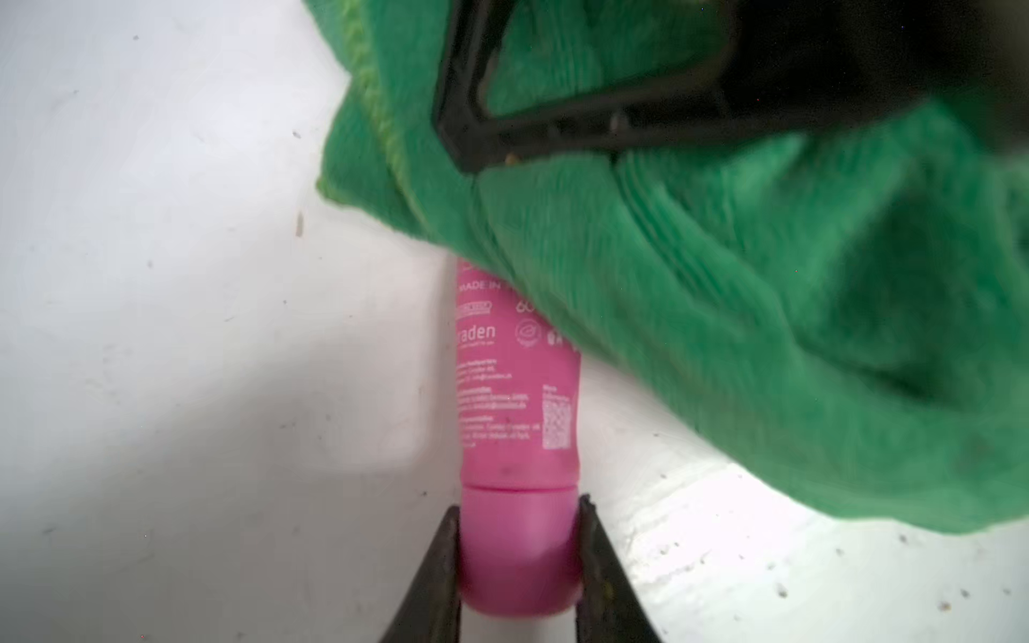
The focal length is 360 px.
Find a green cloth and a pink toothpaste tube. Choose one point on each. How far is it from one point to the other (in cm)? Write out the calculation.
Green cloth: pixel (798, 277), depth ≈ 5.5 cm
Pink toothpaste tube: pixel (516, 360), depth ≈ 8.5 cm
Offset across the image ≈ 4.5 cm
Depth offset = 8.5 - 5.5 = 3.0 cm
Total distance = √(offset across the image² + depth offset²) = √(4.5² + 3.0²) = 5.4 cm
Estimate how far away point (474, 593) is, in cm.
8.0
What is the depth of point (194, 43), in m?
0.130
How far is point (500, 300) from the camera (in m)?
0.088
